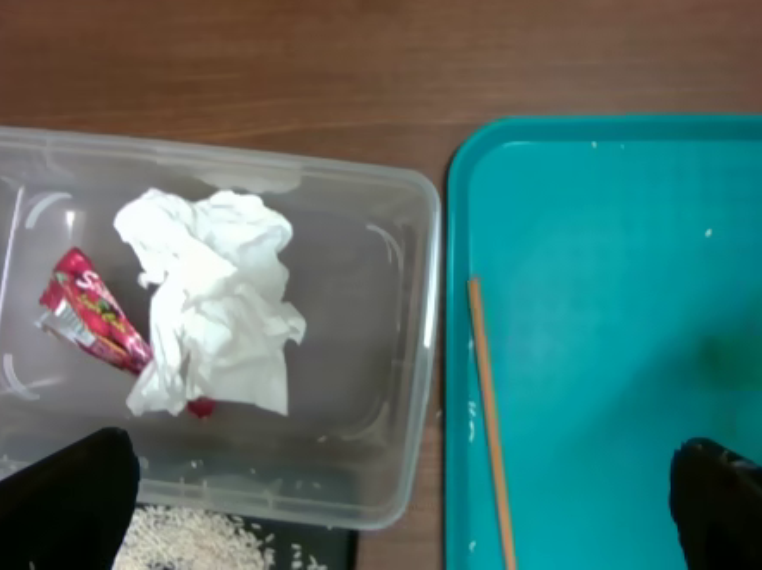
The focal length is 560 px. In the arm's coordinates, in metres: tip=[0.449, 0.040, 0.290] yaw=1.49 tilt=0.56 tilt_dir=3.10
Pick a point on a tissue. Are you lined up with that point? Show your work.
Tissue: at (207, 243)
Spot straight below the gripper: (414, 365)
Offset right in the picture ≈ -0.131 m
Offset up in the picture ≈ 0.071 m
Picture right, in the arm's axes = (cos(yaw), sin(yaw)) = (cos(1.49), sin(1.49)) = (0.081, 0.997)
Picture up, in the arm's axes = (-sin(yaw), cos(yaw)) = (-0.997, 0.081)
Move = offset right * picture right + offset up * picture up = -0.131 * (0.081, 0.997) + 0.071 * (-0.997, 0.081) = (-0.081, -0.125) m
New position = tip + move = (0.449, 0.040) + (-0.081, -0.125) = (0.368, -0.085) m
Length of the move = sqrt((-0.081)^2 + (-0.125)^2) = 0.149 m
Lined up (within 0.02 m)? 0.149 >= 0.02, so no
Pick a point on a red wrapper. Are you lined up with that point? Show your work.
Red wrapper: at (81, 319)
Spot straight below the gripper: (414, 365)
Offset right in the picture ≈ -0.212 m
Offset up in the picture ≈ 0.022 m
Picture right, in the arm's axes = (cos(yaw), sin(yaw)) = (cos(1.49), sin(1.49)) = (0.081, 0.997)
Picture up, in the arm's axes = (-sin(yaw), cos(yaw)) = (-0.997, 0.081)
Move = offset right * picture right + offset up * picture up = -0.212 * (0.081, 0.997) + 0.022 * (-0.997, 0.081) = (-0.039, -0.210) m
New position = tip + move = (0.449, 0.040) + (-0.039, -0.210) = (0.410, -0.170) m
Length of the move = sqrt((-0.039)^2 + (-0.210)^2) = 0.214 m
Lined up (within 0.02 m)? 0.214 >= 0.02, so no
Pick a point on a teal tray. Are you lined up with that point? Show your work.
Teal tray: at (655, 233)
Spot straight below the gripper: (414, 365)
Offset right in the picture ≈ 0.165 m
Offset up in the picture ≈ 0.085 m
Picture right, in the arm's axes = (cos(yaw), sin(yaw)) = (cos(1.49), sin(1.49)) = (0.081, 0.997)
Picture up, in the arm's axes = (-sin(yaw), cos(yaw)) = (-0.997, 0.081)
Move = offset right * picture right + offset up * picture up = 0.165 * (0.081, 0.997) + 0.085 * (-0.997, 0.081) = (-0.071, 0.171) m
New position = tip + move = (0.449, 0.040) + (-0.071, 0.171) = (0.378, 0.211) m
Length of the move = sqrt((-0.071)^2 + 0.171^2) = 0.185 m
Lined up (within 0.02 m)? 0.185 >= 0.02, so no
